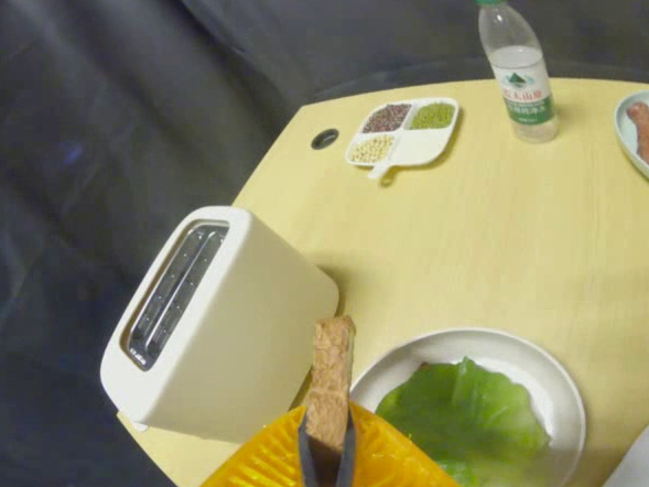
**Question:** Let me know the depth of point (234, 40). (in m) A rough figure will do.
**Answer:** About 0.70 m

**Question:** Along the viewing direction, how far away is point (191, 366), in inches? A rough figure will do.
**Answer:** About 9 in

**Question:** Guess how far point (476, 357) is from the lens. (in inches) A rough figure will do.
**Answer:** About 10 in

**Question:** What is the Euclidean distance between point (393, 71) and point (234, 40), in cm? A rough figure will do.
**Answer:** About 38 cm

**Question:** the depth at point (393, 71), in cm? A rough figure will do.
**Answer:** About 66 cm

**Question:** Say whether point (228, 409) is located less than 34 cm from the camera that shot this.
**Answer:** Yes

